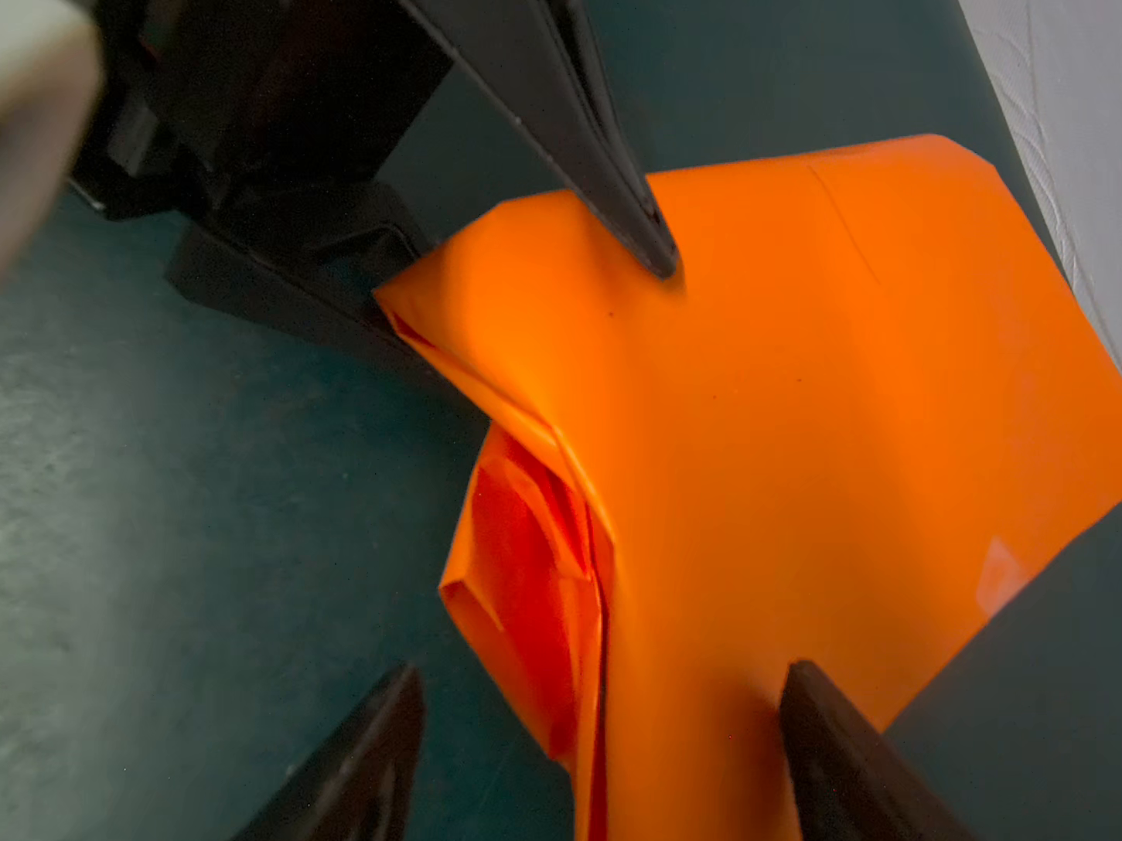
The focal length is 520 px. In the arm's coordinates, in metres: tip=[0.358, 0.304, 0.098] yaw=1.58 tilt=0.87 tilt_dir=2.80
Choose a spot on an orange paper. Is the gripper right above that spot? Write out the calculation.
Orange paper: pixel (801, 446)
Going straight down, the gripper lands at: (584, 699)
Offset right in the image ~ 0.058 m
Offset up in the image ~ 0.051 m
Image right, in the arm's axes = (cos(yaw), sin(yaw)) = (cos(1.58), sin(1.58)) = (-0.009, 1.000)
Image up, in the arm's axes = (-sin(yaw), cos(yaw)) = (-1.000, -0.009)
Move = offset right * image right + offset up * image up = 0.058 * (-0.009, 1.000) + 0.051 * (-1.000, -0.009) = (-0.052, 0.058) m
New position = tip + move = (0.358, 0.304) + (-0.052, 0.058) = (0.306, 0.362) m
Length of the move = sqrt((-0.052)**2 + 0.058**2) = 0.078 m
Lined up (within 0.02 m)? 0.078 >= 0.02, so no
